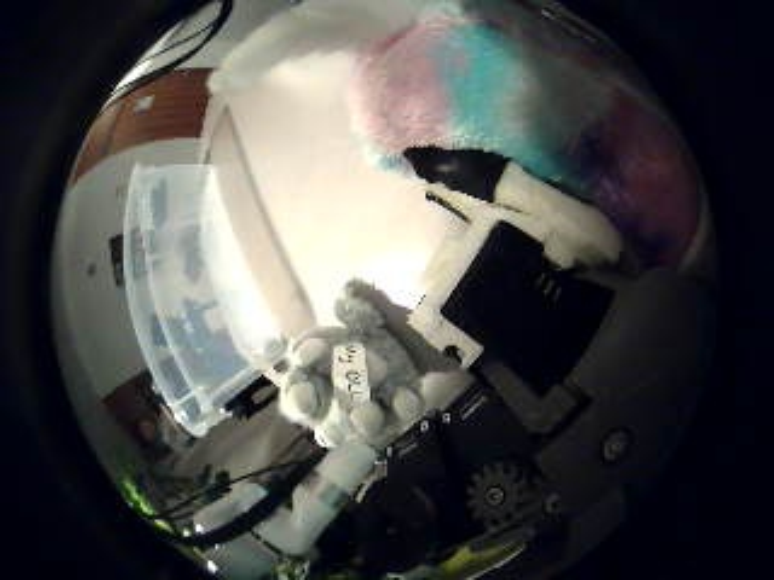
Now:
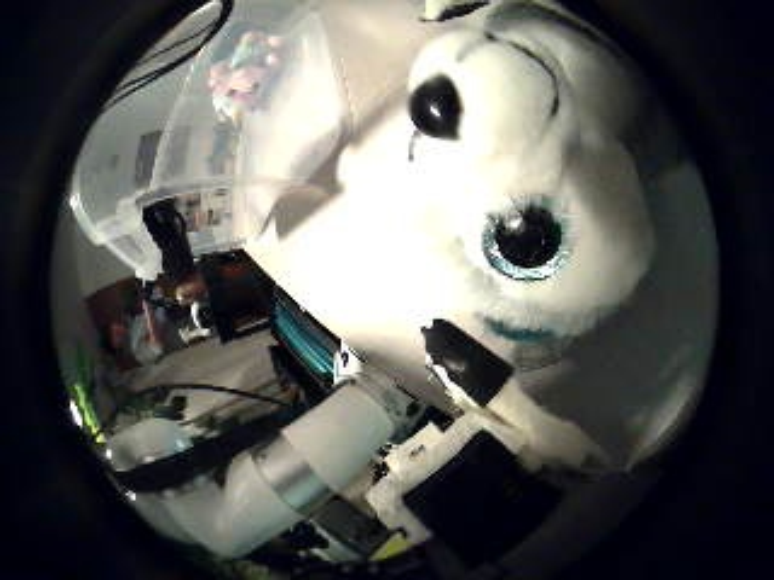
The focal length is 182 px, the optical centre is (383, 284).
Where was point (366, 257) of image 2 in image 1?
hidden
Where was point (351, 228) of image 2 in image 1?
hidden
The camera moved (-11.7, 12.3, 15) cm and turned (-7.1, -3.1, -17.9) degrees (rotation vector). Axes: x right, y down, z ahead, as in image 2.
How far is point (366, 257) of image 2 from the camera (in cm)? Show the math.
Match in image 1: hidden, so can't triangulate
Estimated depth ≈ 12.6 cm
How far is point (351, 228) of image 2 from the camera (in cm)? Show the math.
Match in image 1: hidden, so can't triangulate
Estimated depth ≈ 12.7 cm
